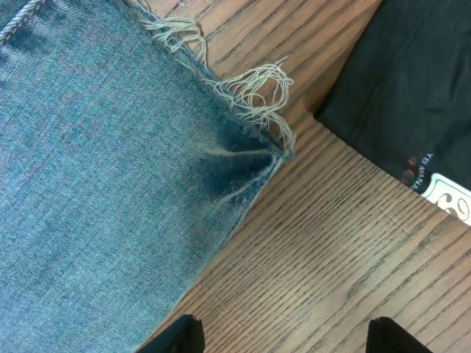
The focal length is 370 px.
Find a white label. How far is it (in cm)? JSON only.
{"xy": [446, 193], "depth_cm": 17.7}
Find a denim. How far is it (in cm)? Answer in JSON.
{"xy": [100, 168], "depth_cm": 15.9}
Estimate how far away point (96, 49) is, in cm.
14.4
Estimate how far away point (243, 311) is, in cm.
18.9
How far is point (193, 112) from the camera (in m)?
0.15
